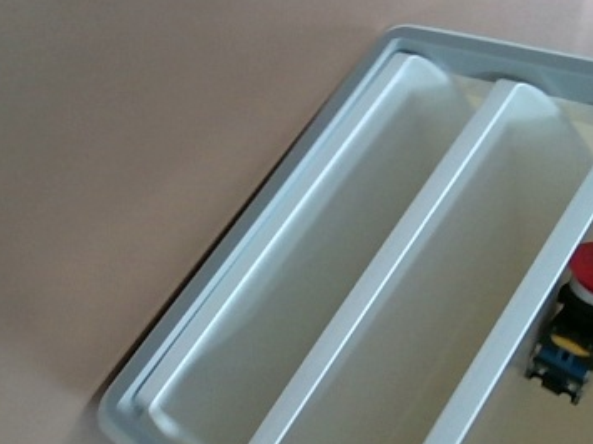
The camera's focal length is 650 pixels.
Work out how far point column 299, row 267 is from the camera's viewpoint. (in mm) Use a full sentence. The depth of point column 299, row 267 is 358 millimetres.
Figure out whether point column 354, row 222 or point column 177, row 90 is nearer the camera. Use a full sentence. Depth-wise, of point column 177, row 90 and point column 354, row 222, the nearer is point column 177, row 90.
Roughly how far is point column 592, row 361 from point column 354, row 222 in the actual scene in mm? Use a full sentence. The straight-line distance between point column 592, row 361 and point column 354, row 222 is 140 millimetres.
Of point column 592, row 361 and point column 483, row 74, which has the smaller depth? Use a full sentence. Between point column 592, row 361 and point column 483, row 74, the one closer to the camera is point column 592, row 361.
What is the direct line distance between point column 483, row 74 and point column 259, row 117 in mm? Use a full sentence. The direct distance between point column 483, row 74 and point column 259, row 117 works out to 130 millimetres.
